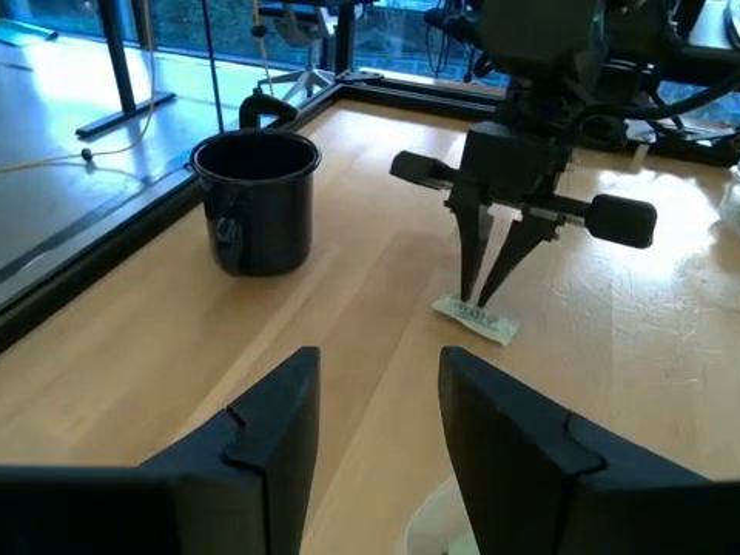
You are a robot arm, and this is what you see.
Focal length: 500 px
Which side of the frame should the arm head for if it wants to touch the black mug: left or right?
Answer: left
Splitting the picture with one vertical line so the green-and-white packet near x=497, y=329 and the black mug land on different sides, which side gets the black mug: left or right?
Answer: left
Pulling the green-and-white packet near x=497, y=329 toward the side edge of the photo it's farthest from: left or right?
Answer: left
